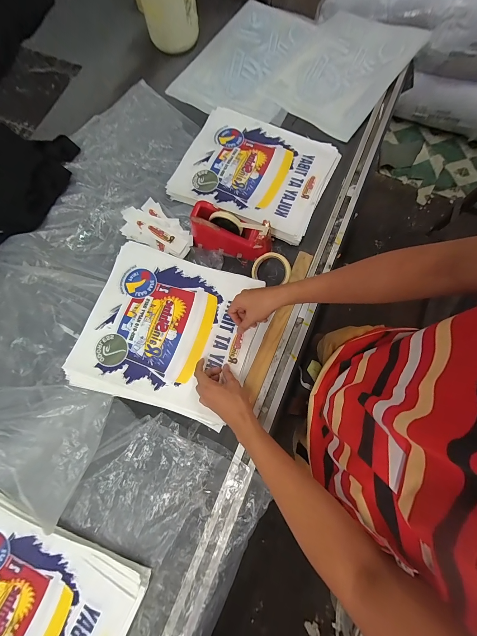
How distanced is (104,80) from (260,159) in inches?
31.34

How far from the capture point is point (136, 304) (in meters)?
0.63

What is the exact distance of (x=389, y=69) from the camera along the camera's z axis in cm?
82.9

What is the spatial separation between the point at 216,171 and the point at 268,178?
0.491 feet

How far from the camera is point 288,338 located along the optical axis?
61.7cm

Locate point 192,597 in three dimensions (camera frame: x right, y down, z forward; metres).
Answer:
(-0.085, 0.511, 0.485)

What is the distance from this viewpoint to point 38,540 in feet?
1.67

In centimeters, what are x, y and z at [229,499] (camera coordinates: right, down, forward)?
(-1.8, 35.8, 52.4)

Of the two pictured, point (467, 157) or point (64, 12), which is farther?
point (467, 157)

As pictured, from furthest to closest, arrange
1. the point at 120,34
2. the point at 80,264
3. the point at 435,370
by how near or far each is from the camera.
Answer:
the point at 120,34 → the point at 80,264 → the point at 435,370

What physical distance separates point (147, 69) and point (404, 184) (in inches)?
56.99

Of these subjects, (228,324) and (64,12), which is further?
(64,12)

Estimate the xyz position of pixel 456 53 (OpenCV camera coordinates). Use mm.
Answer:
(1012, -1227, 1226)

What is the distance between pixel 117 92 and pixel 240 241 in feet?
3.00

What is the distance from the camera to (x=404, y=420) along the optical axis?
308 mm

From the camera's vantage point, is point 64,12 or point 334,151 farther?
point 64,12

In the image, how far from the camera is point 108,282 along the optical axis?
2.121ft

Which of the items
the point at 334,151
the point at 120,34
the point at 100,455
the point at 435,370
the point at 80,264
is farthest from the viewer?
the point at 120,34

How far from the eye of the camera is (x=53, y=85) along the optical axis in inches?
36.32

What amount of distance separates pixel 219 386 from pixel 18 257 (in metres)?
0.64

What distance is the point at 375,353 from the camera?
0.46 metres

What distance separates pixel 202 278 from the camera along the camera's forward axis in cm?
64.2

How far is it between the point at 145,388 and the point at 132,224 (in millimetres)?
437
